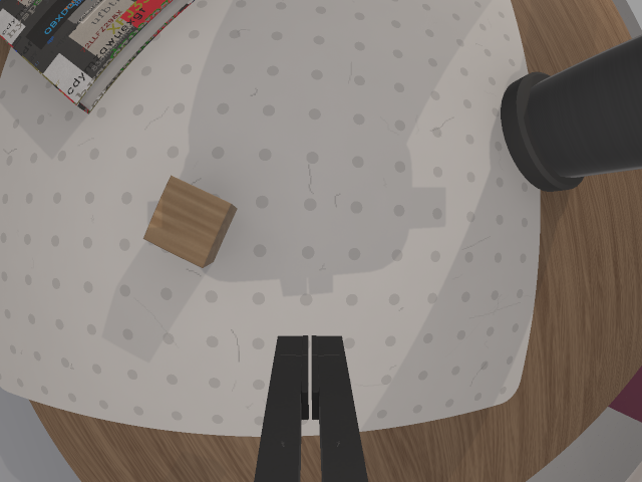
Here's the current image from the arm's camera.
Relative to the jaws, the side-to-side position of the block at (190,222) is 0.05 m to the left.
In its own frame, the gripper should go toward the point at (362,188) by 0.03 m to the right and 0.06 m up.
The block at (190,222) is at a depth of 0.13 m.
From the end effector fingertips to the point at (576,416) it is 0.32 m.
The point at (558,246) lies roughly 0.21 m from the fingertips.
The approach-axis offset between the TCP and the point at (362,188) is 0.06 m.
